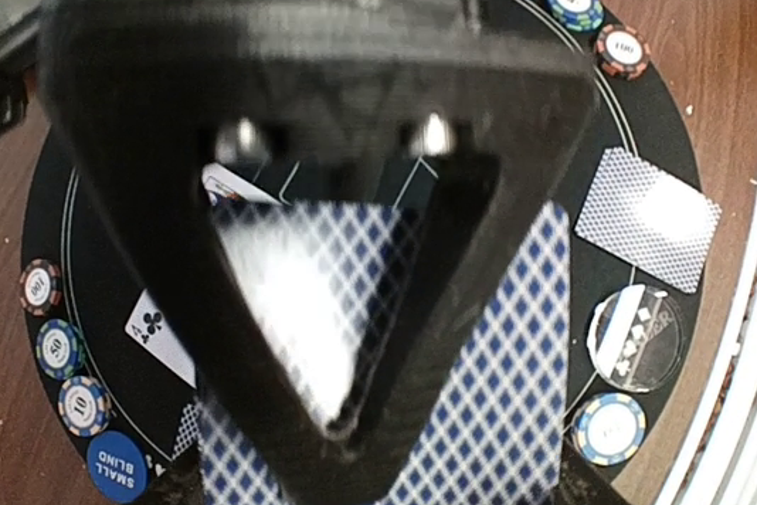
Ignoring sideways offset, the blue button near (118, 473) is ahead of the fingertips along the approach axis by 79 mm.
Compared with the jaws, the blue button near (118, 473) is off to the left.
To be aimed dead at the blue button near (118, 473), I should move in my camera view down.
